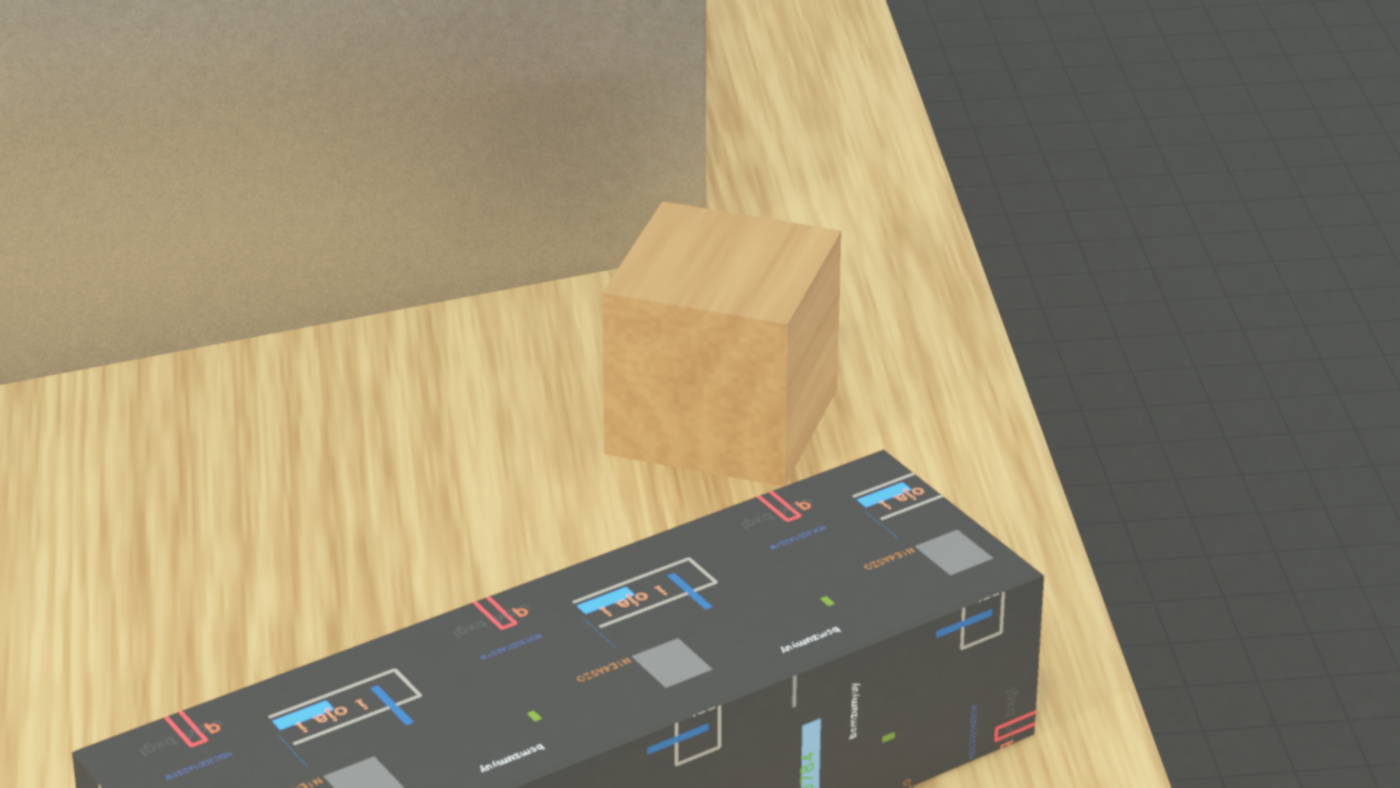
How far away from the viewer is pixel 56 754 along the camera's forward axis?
2.426 ft

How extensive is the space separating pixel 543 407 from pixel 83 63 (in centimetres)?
12.4

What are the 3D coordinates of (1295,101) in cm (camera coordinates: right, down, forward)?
(41.7, -20.5, 268.6)

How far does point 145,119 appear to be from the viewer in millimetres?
830

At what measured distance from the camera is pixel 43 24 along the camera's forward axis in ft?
2.657

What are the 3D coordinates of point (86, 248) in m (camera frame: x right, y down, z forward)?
(-0.135, -0.032, 0.841)

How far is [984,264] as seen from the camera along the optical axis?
8.190 ft

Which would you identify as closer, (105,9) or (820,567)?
(820,567)

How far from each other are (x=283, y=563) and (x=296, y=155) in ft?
0.339

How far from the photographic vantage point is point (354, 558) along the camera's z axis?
31.31 inches

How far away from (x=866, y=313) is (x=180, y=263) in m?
0.156

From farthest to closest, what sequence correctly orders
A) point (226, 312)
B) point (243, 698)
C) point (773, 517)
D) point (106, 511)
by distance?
point (226, 312), point (106, 511), point (773, 517), point (243, 698)

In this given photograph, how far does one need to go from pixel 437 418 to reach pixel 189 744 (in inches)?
6.88

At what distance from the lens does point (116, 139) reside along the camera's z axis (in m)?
0.830

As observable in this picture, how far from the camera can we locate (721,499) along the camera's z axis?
814 mm

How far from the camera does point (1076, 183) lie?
2.587 m

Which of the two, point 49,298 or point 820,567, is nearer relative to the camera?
point 820,567

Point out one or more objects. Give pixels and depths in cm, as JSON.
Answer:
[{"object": "block", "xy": [721, 342], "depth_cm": 80.4}]
